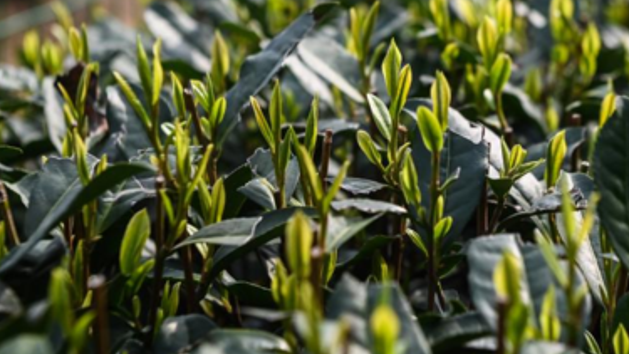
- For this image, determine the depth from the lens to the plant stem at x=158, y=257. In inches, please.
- around 31.3 in
